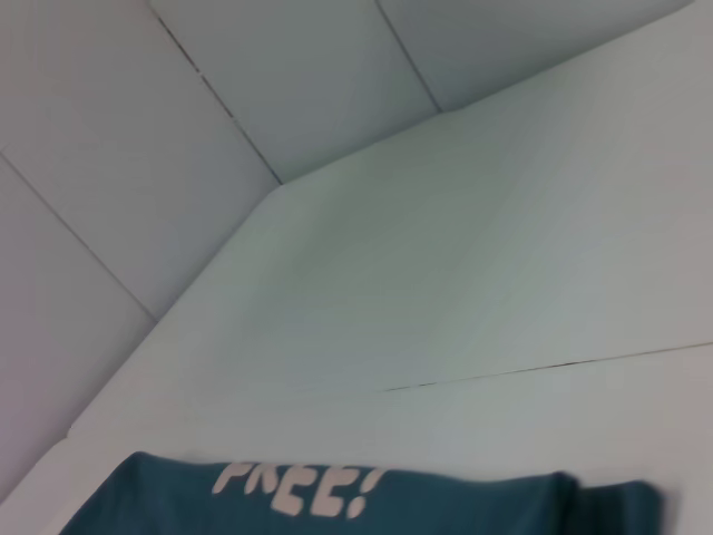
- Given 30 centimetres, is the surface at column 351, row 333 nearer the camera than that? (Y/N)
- N
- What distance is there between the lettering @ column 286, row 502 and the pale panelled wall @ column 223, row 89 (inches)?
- 33.5 inches
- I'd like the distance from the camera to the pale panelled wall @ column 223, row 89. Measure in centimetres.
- 116.5 centimetres
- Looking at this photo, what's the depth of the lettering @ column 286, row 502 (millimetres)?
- 485 millimetres
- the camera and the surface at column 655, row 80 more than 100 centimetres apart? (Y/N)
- N
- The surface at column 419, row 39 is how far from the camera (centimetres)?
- 94.6 centimetres
